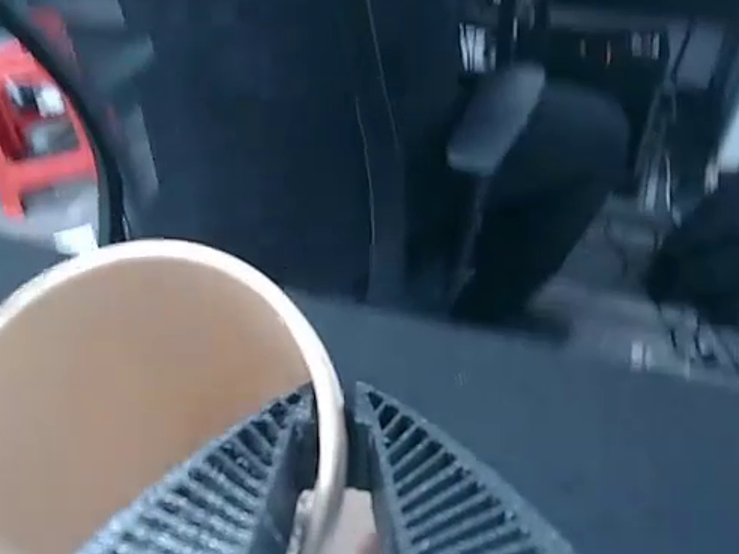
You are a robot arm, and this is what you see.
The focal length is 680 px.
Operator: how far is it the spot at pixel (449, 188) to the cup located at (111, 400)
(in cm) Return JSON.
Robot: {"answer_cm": 73.0}
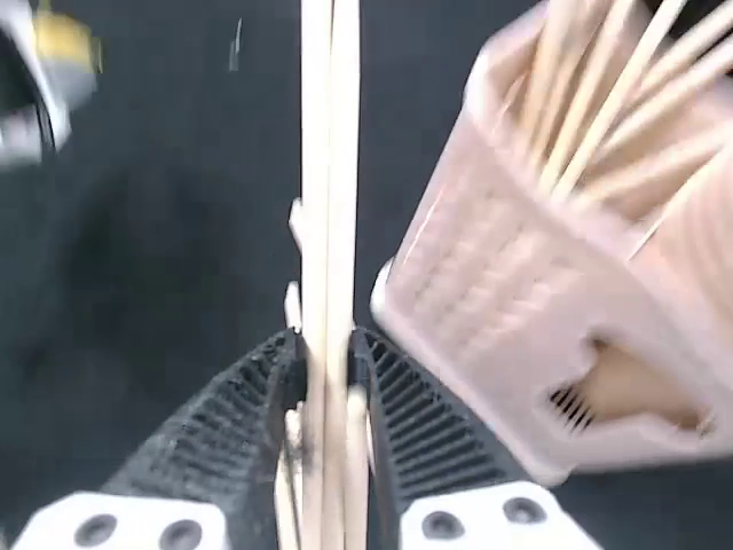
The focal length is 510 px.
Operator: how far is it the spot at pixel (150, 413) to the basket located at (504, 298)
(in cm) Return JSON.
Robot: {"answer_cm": 17.8}
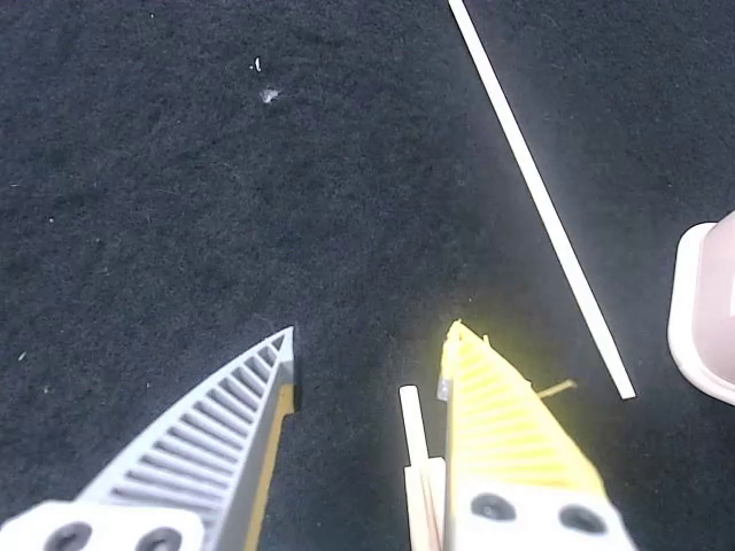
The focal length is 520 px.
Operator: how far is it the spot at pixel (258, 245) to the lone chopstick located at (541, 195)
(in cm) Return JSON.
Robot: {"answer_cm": 11.7}
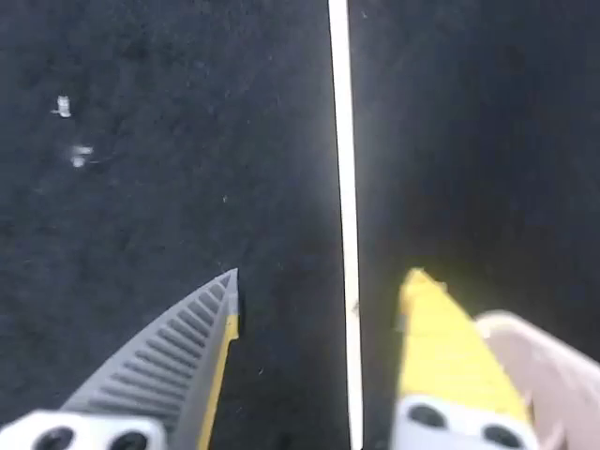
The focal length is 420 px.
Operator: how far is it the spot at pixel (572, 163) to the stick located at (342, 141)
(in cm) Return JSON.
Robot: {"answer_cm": 9.7}
